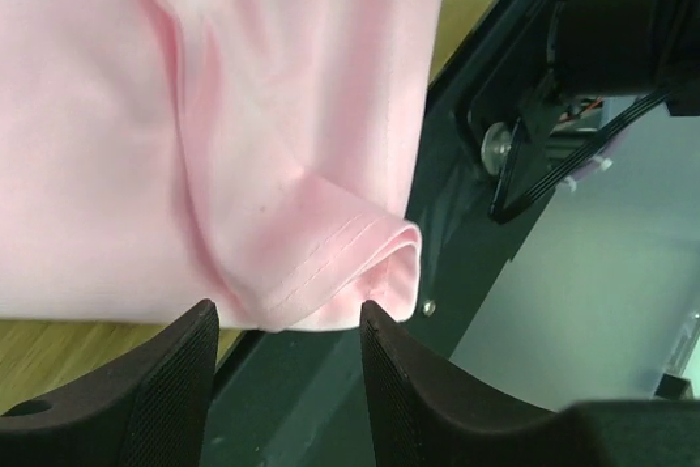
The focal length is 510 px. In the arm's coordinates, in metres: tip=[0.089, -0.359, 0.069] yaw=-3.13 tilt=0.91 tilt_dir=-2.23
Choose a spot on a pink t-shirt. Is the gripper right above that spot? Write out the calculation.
Pink t-shirt: at (145, 121)
Spot straight below the gripper: (197, 274)
Error right in the image: about -0.016 m
Error up in the image: about 0.056 m
Image right, in the arm's axes = (cos(yaw), sin(yaw)) = (cos(-3.13), sin(-3.13)) = (-1.000, -0.012)
Image up, in the arm's axes = (-sin(yaw), cos(yaw)) = (0.012, -1.000)
Move = error right * image right + error up * image up = -0.016 * (-1.000, -0.012) + 0.056 * (0.012, -1.000) = (0.017, -0.056) m
Target = tip + move = (0.089, -0.359) + (0.017, -0.056) = (0.106, -0.415) m
Length of the move = sqrt(0.017^2 + (-0.056)^2) = 0.059 m
Lined up (within 0.02 m)? 0.059 >= 0.02, so no
